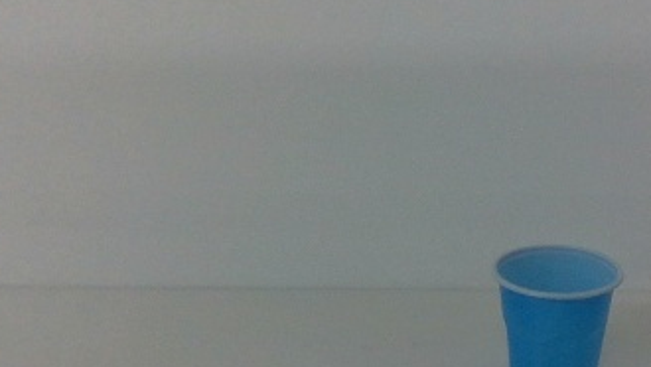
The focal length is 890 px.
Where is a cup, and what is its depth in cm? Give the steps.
Pixel: (557, 324)
Edges: (506, 326), (604, 326)
Size in pixels = 604 - 506 = 98 px
Physical size ~ 5.3 cm
Depth = focal length * physical size / size in pixels = 890 * 5.3 / 98 = 48.1 cm
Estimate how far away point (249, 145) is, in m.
0.621
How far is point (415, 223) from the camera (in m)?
0.638
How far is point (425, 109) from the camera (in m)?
0.606
